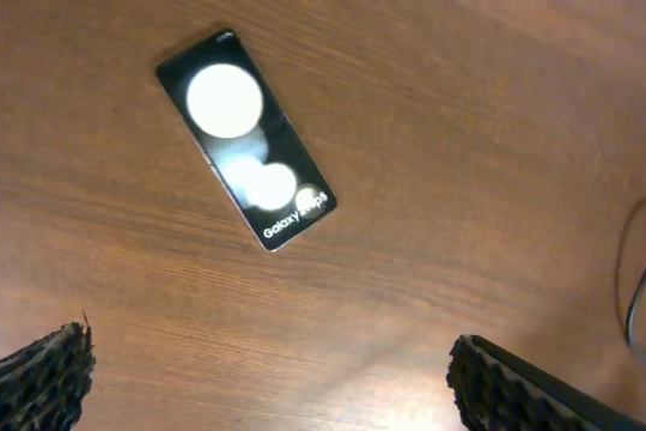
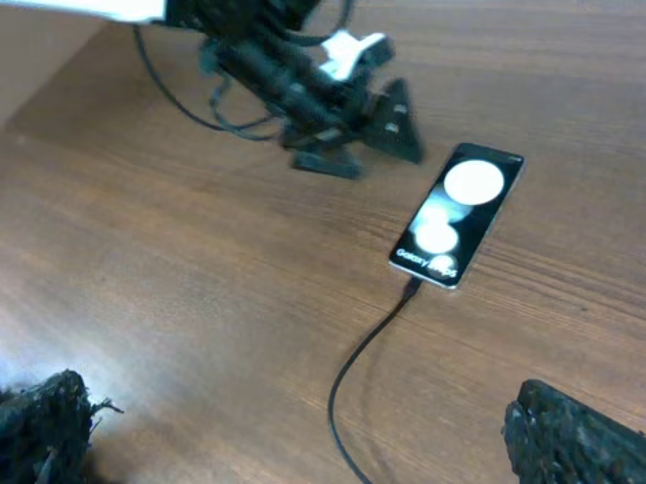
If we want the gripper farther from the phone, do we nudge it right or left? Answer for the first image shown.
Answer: Right.
